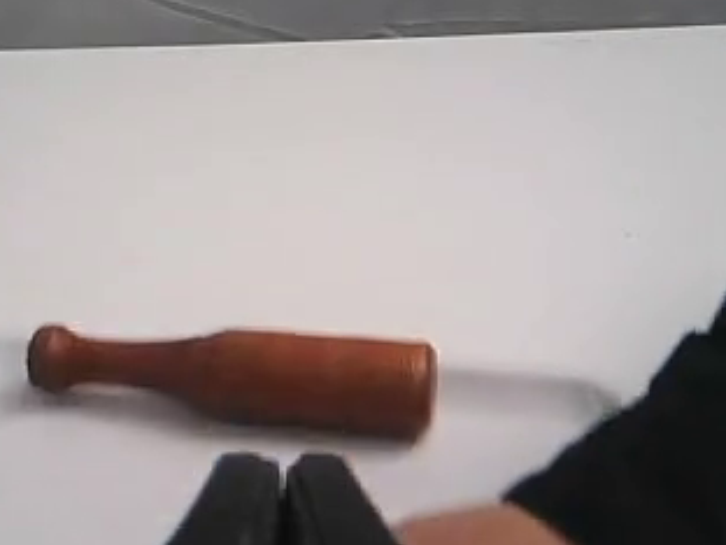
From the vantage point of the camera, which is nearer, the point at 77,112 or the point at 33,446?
the point at 33,446

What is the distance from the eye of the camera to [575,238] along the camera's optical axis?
0.52m

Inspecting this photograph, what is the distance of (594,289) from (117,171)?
245 mm

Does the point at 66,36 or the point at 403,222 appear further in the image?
the point at 66,36

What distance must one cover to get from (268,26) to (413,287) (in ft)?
1.29

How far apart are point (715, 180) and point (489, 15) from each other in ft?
0.96

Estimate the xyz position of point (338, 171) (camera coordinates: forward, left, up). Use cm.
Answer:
(57.2, 1.2, 5.0)

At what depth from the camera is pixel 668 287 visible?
0.48m

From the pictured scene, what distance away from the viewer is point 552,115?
24.44 inches

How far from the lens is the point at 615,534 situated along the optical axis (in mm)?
261

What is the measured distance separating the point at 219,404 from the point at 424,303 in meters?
0.11

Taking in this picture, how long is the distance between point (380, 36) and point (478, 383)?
444 mm

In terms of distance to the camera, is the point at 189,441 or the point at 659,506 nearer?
the point at 659,506

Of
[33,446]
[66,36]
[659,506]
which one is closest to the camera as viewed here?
[659,506]

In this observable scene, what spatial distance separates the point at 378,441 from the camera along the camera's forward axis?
40.5cm

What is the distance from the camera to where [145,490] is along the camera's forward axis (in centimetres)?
38.4

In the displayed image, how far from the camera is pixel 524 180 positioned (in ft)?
1.84

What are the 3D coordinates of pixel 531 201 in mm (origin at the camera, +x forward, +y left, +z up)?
(545, -78, 33)

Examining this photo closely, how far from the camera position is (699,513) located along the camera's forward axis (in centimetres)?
26.2

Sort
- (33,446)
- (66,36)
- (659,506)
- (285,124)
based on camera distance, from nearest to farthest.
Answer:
(659,506) → (33,446) → (285,124) → (66,36)

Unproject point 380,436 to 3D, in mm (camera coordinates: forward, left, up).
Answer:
(405, -6, -58)

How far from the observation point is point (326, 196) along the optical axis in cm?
55.0

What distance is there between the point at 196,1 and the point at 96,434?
1.561ft
